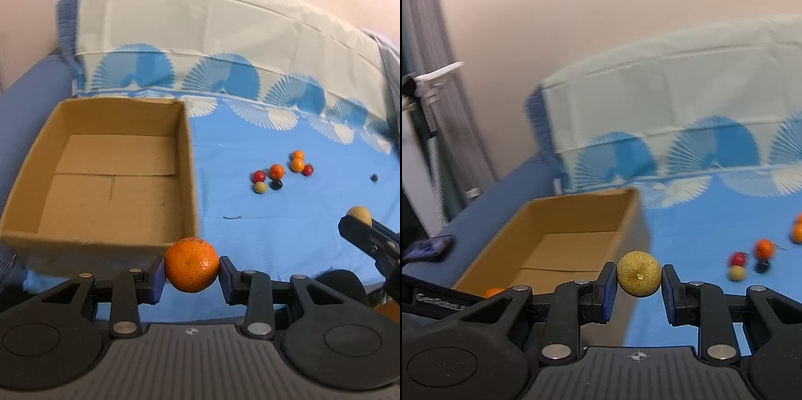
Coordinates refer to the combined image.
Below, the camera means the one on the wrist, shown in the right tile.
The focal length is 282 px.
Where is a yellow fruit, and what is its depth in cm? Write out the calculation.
Position in the image: (639, 273)
Edges: (639, 250), (639, 297)
Size in the image = 297 - 250 = 47 px
Real size ≈ 2.4 cm
Depth = focal length × real size / size in the image = 282 × 2.4 / 47 = 14.4 cm
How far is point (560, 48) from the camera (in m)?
0.88
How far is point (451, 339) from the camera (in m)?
0.05
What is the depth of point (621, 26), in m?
0.80
